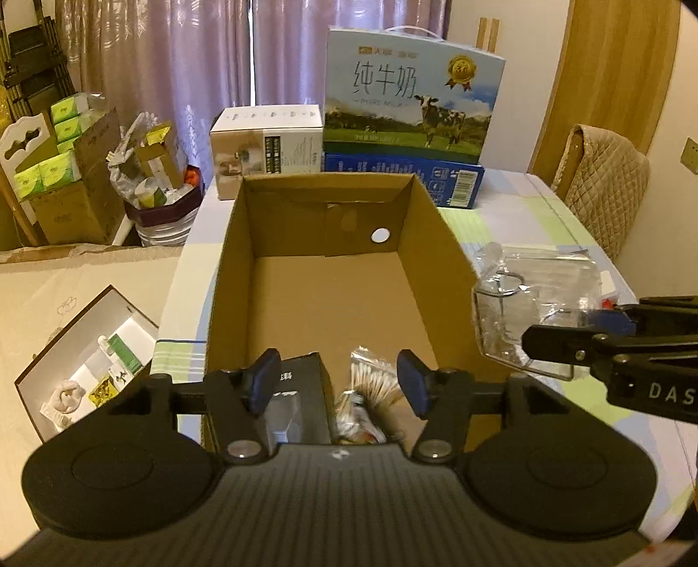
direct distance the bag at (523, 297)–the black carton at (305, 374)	18.0 centimeters
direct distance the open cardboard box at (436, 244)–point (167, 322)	32.1 centimeters
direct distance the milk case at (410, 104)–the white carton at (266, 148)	22.6 centimeters
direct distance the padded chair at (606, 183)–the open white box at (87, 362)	139.2 centimeters
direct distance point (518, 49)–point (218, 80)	113.9 centimeters
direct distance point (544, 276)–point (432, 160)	39.3 centimeters
